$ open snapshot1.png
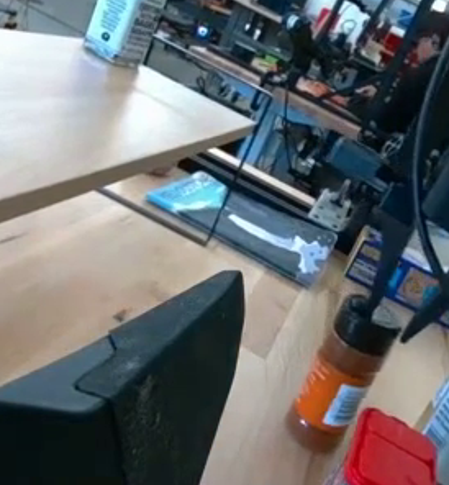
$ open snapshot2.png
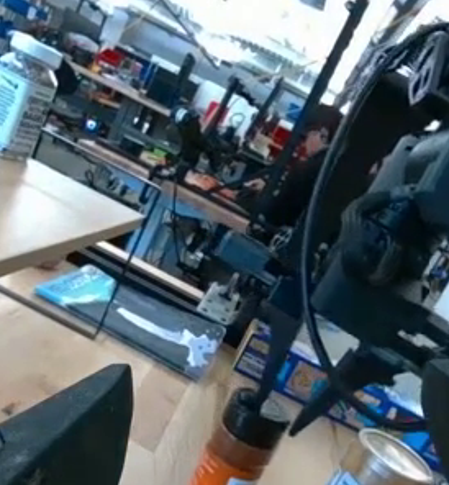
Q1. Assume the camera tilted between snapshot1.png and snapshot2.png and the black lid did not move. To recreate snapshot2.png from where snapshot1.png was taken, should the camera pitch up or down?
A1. up

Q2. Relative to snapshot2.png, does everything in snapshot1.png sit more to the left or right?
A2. right

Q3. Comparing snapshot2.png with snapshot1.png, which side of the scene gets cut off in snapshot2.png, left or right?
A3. left

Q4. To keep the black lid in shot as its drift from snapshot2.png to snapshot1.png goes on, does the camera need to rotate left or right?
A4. right

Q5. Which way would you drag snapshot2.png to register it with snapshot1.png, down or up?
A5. up

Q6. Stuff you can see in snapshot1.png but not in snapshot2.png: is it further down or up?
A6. down

